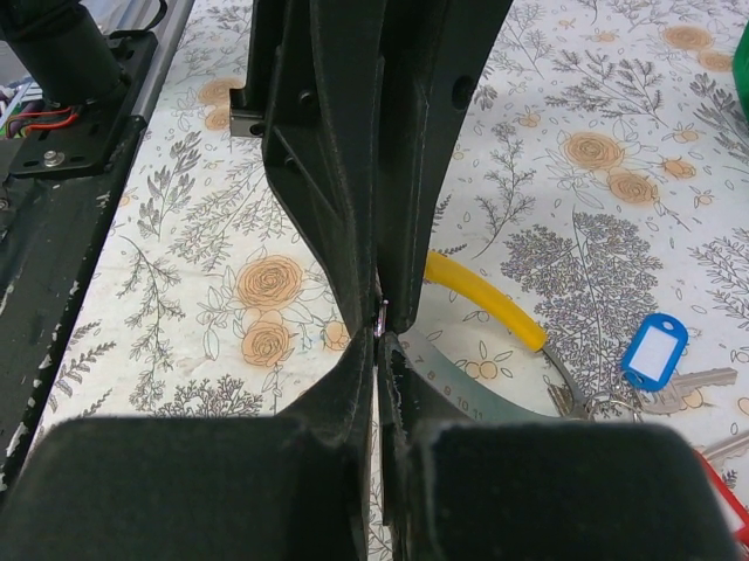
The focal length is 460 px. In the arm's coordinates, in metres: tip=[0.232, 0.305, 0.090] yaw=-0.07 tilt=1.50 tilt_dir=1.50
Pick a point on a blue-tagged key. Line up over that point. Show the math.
Blue-tagged key: at (653, 353)
Spot straight below the gripper: (389, 428)
Gap right in the picture ≈ 0.132 m
Gap up in the picture ≈ 0.032 m
Picture right, in the arm's axes = (cos(yaw), sin(yaw)) = (cos(-0.07), sin(-0.07)) = (0.998, -0.070)
Picture up, in the arm's axes = (-sin(yaw), cos(yaw)) = (0.070, 0.998)
Move = gap right · picture right + gap up · picture up = 0.132 · (0.998, -0.070) + 0.032 · (0.070, 0.998) = (0.134, 0.023) m
New position = tip + move = (0.232, 0.305) + (0.134, 0.023) = (0.366, 0.328) m
Length of the move = √(0.134² + 0.023²) = 0.136 m
Lined up before moving (within 0.02 m)? 0.136 ≥ 0.02, so no
